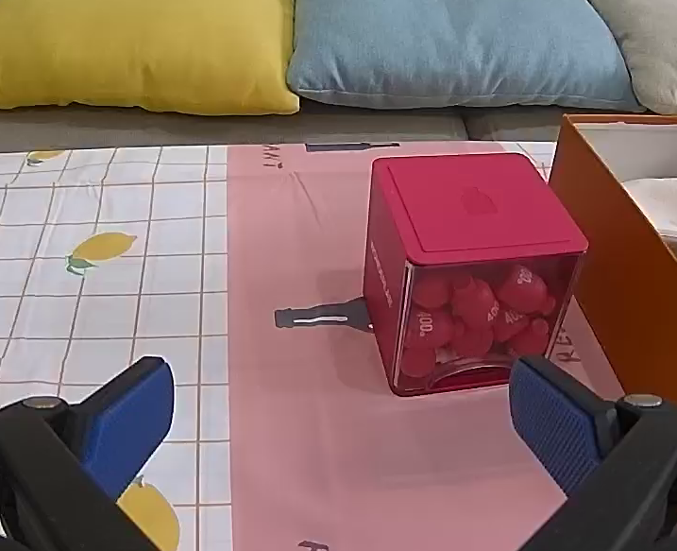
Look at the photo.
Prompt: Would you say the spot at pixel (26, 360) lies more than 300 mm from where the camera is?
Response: yes

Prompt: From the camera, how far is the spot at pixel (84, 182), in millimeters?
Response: The camera is 663 mm from the spot at pixel (84, 182).

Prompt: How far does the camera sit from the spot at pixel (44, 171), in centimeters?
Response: Maybe 67.4 cm.

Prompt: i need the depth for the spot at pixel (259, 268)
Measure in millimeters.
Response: 582 mm, roughly.

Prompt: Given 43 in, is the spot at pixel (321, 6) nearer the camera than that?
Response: yes

